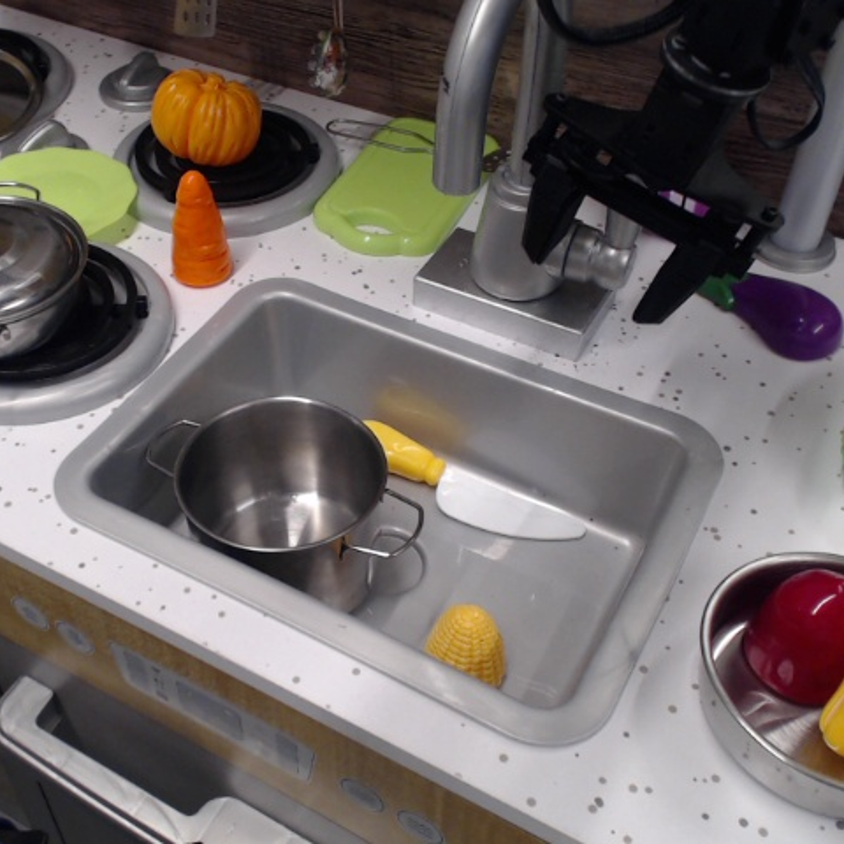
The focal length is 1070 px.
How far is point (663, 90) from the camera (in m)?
0.38
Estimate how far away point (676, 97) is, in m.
0.38
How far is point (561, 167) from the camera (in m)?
0.42
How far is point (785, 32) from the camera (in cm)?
35.5
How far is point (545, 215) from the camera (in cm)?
44.3
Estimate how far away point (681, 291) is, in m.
0.43
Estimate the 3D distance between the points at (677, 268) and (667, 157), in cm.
4.7
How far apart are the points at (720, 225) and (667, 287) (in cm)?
3.2
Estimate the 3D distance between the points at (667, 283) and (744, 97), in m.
0.09
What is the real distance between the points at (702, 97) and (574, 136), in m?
0.07
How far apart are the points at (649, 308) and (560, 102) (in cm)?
9.2
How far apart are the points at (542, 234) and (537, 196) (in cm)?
1.9
